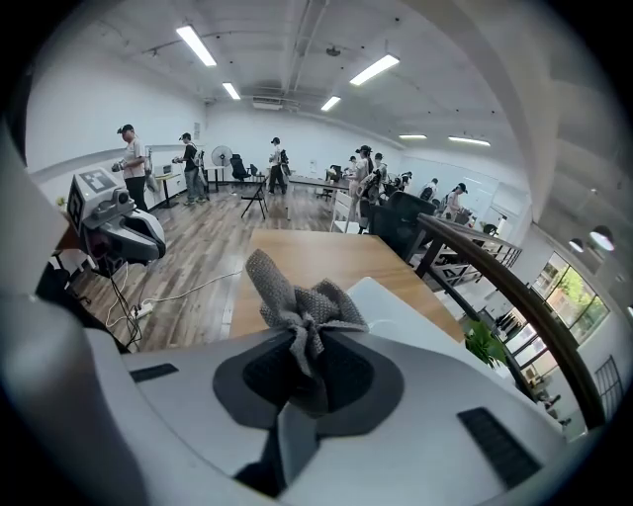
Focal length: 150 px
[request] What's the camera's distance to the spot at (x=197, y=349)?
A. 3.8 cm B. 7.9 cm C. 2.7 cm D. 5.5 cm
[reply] D
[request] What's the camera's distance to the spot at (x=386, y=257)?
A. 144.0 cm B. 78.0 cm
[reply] B
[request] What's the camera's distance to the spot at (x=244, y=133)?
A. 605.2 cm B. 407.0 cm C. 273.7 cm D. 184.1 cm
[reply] B
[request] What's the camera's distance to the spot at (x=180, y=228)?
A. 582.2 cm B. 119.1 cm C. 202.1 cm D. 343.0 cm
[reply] C
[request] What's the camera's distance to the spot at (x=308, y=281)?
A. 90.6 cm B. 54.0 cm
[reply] B
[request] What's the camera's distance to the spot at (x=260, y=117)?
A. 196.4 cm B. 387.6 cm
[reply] B
